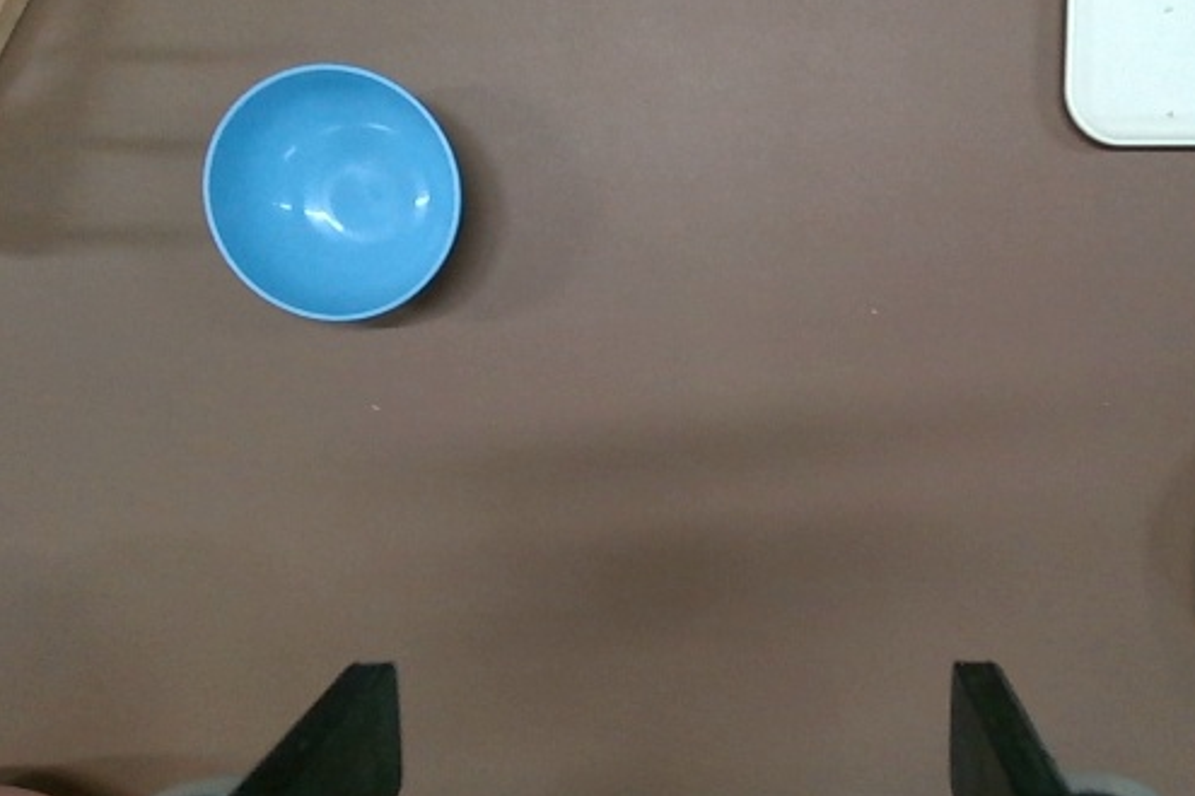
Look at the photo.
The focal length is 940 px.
is the glossy blue bowl seen at (x=329, y=172) narrow enough for a gripper opening of 28 cm? True or false?
=> true
Should the glossy blue bowl seen at (x=329, y=172) go left or right if it is to be horizontally centred in this photo?
=> right
